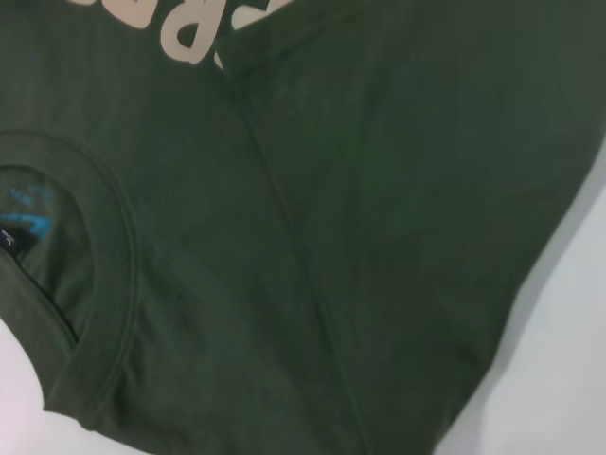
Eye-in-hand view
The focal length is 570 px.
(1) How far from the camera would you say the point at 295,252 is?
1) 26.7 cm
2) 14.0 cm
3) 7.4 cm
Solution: 1
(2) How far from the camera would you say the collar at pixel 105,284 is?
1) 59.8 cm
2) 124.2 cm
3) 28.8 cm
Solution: 3
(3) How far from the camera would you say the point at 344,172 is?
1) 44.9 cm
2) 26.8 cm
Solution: 2
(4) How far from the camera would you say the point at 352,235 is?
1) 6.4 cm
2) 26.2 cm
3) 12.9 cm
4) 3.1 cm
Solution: 2
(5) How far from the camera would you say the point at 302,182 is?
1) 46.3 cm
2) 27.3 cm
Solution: 2
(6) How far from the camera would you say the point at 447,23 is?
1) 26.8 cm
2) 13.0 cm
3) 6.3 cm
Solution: 1
